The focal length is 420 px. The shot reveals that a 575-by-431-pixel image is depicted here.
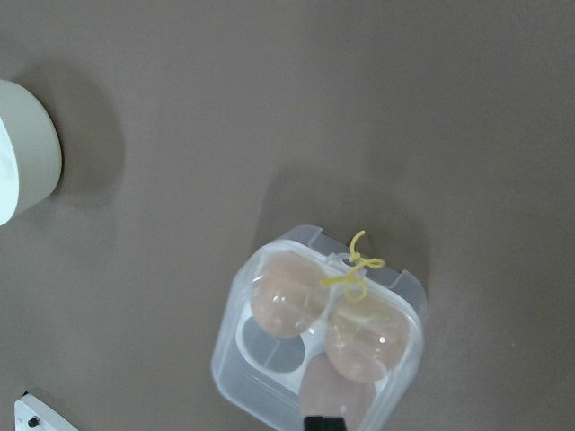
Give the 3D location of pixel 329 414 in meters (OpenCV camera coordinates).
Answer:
(0.021, 0.105, 0.218)

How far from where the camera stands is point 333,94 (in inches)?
8.85

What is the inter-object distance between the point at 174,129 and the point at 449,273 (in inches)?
7.65

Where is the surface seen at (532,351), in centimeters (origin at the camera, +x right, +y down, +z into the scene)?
(13.0, 7.3, 22.1)

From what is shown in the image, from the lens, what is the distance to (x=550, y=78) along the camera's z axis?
0.181m

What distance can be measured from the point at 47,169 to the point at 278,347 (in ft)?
0.728

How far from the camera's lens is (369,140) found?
0.224m

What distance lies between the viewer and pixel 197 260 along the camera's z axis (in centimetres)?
30.8

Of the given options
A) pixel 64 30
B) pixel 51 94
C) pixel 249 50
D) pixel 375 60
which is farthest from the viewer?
pixel 51 94

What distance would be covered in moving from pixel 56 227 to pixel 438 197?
32.7 cm

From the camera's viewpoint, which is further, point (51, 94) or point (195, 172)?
point (51, 94)

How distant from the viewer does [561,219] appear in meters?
0.196

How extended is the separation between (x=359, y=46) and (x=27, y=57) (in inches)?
10.43

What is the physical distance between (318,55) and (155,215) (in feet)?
0.557

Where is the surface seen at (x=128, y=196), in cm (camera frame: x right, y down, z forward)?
(-12.3, -1.4, 31.9)

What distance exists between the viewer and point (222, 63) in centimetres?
24.8

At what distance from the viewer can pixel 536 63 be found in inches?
7.13

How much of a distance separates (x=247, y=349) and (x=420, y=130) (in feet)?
0.563

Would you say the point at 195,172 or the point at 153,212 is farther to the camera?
the point at 153,212

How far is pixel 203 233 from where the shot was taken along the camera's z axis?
29.7 cm

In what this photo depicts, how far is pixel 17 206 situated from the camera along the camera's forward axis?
31.1cm

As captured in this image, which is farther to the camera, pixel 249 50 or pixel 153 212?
pixel 153 212

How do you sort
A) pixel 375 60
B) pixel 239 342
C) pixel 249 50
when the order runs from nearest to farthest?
pixel 375 60
pixel 249 50
pixel 239 342
